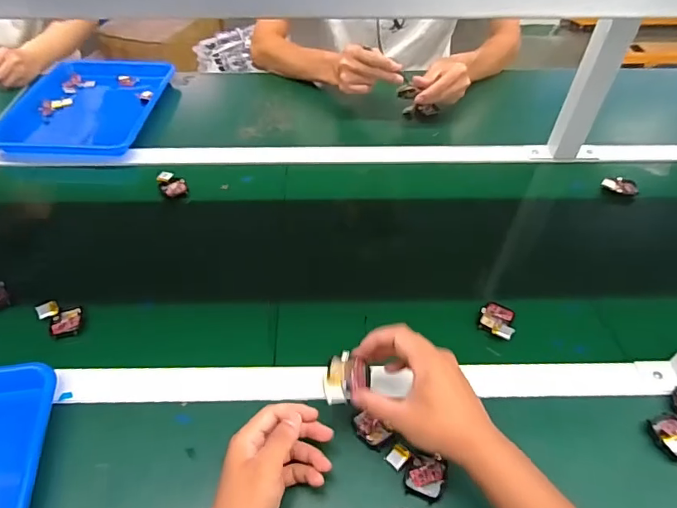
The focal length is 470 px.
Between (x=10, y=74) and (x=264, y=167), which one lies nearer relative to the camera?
(x=264, y=167)

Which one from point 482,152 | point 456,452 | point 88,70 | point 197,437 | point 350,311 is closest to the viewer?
point 456,452

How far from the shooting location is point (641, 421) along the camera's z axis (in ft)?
1.572

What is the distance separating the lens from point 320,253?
1.315 m

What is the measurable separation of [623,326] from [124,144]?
79.2 cm

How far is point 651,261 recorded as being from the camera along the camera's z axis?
84.0 cm

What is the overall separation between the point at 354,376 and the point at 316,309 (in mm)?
189

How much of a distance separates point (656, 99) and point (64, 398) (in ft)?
4.666

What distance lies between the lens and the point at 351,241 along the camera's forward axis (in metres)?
1.317

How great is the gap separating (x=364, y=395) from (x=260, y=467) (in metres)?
0.114

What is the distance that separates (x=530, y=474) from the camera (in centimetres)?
35.4

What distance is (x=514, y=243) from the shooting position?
0.944 metres

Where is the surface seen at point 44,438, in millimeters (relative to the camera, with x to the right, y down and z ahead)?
(-284, 179, 427)

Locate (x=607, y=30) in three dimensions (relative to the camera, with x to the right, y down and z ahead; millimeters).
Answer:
(359, -295, 679)

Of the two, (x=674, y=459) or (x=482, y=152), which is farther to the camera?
(x=482, y=152)

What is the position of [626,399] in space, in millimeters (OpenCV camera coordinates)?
(307, 157, 498)

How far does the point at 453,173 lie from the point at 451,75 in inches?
13.88

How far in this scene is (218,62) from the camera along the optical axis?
164.8 cm

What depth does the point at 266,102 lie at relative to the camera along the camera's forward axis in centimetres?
94.8

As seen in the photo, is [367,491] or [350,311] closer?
[367,491]

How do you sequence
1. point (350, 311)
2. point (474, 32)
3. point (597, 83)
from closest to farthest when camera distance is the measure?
point (350, 311)
point (597, 83)
point (474, 32)

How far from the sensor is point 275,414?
41.4cm

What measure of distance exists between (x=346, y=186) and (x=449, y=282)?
389 mm
